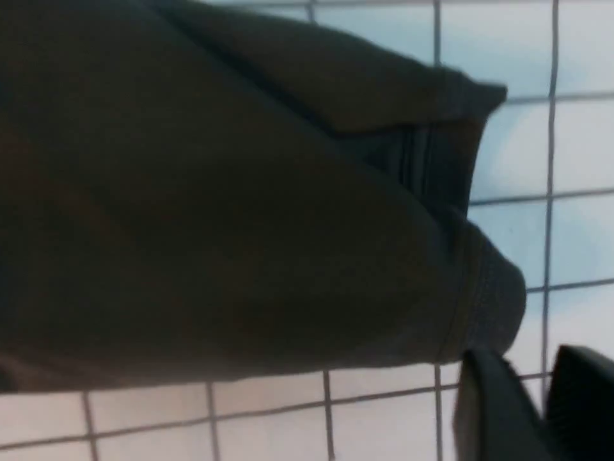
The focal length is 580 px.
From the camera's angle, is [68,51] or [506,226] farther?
[506,226]

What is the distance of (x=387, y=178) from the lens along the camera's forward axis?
20.1cm

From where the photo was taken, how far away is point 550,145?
0.215 metres

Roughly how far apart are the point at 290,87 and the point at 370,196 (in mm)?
46

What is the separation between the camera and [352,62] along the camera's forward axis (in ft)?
0.638

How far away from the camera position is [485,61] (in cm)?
20.6

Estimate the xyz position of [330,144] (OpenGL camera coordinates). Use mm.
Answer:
(8, 29, -199)

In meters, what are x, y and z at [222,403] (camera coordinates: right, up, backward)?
(-0.032, -0.066, -0.221)

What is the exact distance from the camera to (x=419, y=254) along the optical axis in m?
0.202

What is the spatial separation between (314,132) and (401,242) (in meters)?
0.048

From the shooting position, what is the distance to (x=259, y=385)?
0.725 ft

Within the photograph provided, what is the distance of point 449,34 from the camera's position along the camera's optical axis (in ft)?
0.666

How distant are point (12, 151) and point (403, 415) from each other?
17.1 cm

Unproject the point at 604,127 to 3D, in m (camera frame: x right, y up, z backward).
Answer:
(0.111, 0.038, -0.216)

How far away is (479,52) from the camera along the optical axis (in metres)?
0.205

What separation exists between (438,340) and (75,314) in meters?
0.127

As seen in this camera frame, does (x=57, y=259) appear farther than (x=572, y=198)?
No

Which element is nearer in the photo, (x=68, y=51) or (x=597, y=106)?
(x=68, y=51)

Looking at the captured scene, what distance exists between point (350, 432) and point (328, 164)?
0.355 feet

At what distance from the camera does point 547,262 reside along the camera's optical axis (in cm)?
22.4

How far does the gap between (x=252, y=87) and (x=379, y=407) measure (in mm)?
131
